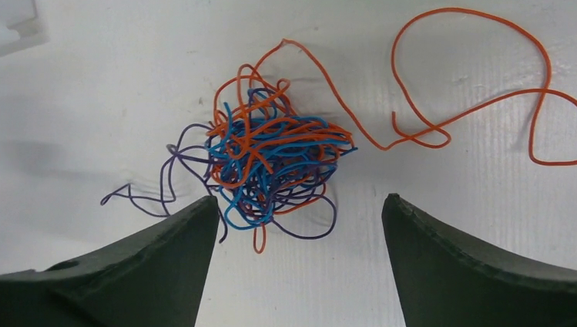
How far from the camera would you say the ball at pixel (273,162) is?
about 199 mm
Give the depth of the spot at pixel (78,26) relative to the camera.
about 287 mm
Between the spot at pixel (199,179) and the spot at pixel (66,271), which is nearer the lens?
the spot at pixel (66,271)
